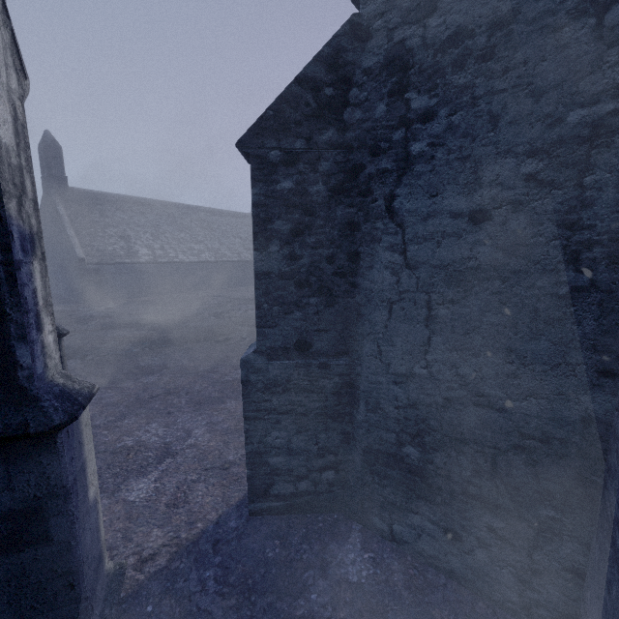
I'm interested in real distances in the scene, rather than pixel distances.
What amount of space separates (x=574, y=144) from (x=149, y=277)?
94.2 feet

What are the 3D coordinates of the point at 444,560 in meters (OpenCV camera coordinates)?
(1.52, 2.83, 3.49)

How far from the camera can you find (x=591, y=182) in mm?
2375

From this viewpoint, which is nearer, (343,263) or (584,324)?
(584,324)

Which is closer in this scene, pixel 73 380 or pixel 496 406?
pixel 73 380

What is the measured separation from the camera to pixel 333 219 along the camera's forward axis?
362 cm

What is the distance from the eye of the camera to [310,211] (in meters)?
3.61

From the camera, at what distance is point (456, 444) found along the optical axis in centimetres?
325

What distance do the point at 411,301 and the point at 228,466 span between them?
4202 millimetres

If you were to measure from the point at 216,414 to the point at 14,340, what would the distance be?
5286 millimetres

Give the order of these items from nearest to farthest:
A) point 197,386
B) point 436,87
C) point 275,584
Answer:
point 436,87 < point 275,584 < point 197,386

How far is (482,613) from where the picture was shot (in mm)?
3146

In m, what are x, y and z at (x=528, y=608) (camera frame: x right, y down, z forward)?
(2.14, 2.92, 3.02)

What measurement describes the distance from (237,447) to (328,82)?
5.83 metres

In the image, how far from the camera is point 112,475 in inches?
199

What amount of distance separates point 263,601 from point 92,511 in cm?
198

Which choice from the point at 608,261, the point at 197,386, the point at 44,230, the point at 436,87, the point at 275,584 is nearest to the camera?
the point at 608,261

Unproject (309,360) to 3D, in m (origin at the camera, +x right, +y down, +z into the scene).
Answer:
(-0.01, 0.65, 3.94)

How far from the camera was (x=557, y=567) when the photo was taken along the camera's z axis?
9.28 ft

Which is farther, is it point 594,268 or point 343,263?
point 343,263

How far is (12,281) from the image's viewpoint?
2.12 m

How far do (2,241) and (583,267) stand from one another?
4256 millimetres

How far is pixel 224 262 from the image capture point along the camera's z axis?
32.5 metres
